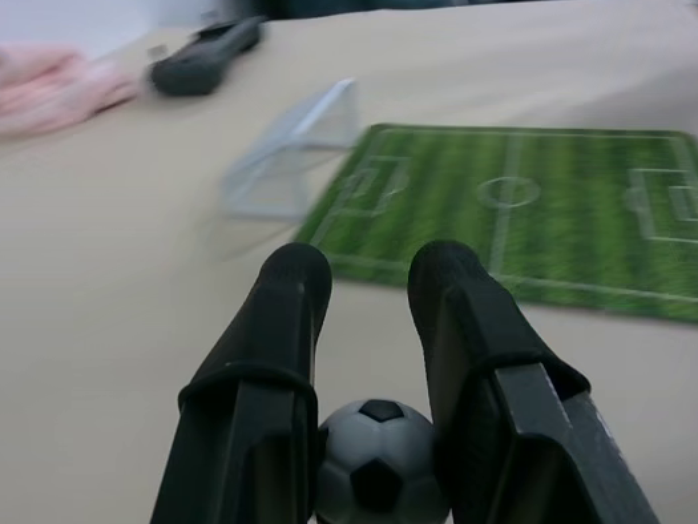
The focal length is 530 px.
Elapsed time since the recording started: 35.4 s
Input: I need to know: is the soccer ball located at x=379, y=492 nearer the camera than the spot at pixel x=246, y=233 is? Answer yes or no.
Output: Yes
Input: Okay, the spot at pixel x=277, y=315 versus the spot at pixel x=367, y=181: which one's closer to the camera?
Output: The spot at pixel x=277, y=315
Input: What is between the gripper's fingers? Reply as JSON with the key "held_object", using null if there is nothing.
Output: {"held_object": "soccer ball"}
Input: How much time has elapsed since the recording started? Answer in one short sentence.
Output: The elapsed time is 35.4 s.
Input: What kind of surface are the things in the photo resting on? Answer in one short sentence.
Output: They are resting on a pale, off-white flat surface.
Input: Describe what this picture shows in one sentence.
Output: Two black gripper fingers have a small black-and-white soccer ball between them, in front of a green toy soccer field mat and a small white goal on a pale surface.
